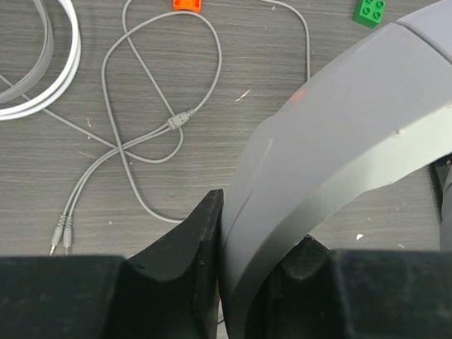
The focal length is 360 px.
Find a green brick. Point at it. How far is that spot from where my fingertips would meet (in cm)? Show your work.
Where the fingertips would meet: at (239, 201), depth ≈ 14.9 cm
Green brick: at (368, 9), depth ≈ 47.2 cm
Ahead = object depth - fingertip depth = 47.2 - 14.9 = 32.3 cm
Right of the fingertips ≈ 16.6 cm
Down from the fingertips ≈ -21.6 cm
Straight-line distance = sqrt(ahead^2 + right^2 + down^2) = sqrt(32.3^2 + 16.6^2 + (-21.6)^2) = 42.3 cm
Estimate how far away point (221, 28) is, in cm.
45.0
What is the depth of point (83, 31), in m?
0.417
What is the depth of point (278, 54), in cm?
46.4
